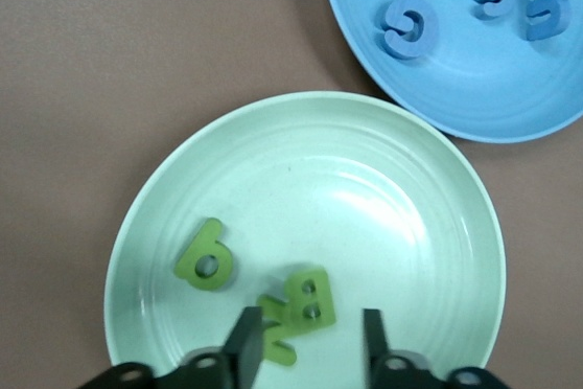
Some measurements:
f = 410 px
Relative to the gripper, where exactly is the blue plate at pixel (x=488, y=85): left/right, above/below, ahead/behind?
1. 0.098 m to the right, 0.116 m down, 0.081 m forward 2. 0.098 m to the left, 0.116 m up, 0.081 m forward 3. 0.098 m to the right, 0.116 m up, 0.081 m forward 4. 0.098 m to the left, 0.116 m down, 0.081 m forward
3
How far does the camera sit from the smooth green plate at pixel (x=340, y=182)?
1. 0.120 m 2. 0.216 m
2
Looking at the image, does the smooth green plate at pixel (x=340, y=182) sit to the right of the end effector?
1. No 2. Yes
2
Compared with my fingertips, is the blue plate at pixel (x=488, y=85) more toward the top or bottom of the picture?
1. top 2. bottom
1
